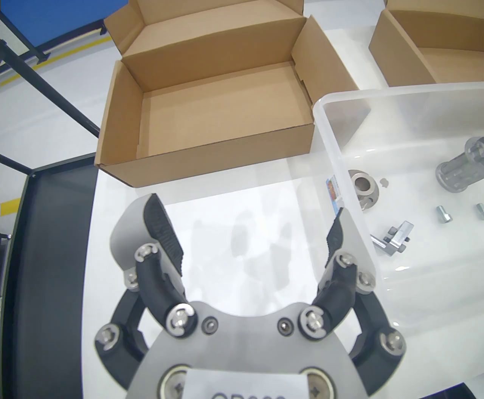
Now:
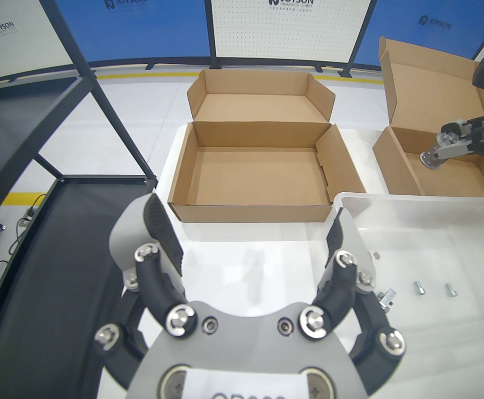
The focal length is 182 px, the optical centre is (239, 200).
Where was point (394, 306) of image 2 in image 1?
[411, 242]
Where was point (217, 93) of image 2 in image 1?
[158, 21]
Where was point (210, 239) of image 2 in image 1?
[171, 202]
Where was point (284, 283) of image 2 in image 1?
[265, 236]
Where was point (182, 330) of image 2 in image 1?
on the gripper
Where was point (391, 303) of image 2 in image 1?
[407, 239]
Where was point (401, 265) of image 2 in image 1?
[417, 189]
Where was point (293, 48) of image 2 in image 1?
out of view
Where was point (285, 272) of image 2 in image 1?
[266, 224]
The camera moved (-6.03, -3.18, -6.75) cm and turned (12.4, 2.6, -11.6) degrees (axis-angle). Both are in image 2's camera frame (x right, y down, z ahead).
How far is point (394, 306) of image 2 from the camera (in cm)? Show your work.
In image 1: (411, 242)
Lens distortion: too large to triangulate
Depth ~ 26.5 cm
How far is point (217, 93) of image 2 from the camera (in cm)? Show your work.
In image 1: (158, 21)
Lens distortion: too large to triangulate
Depth ~ 51.7 cm
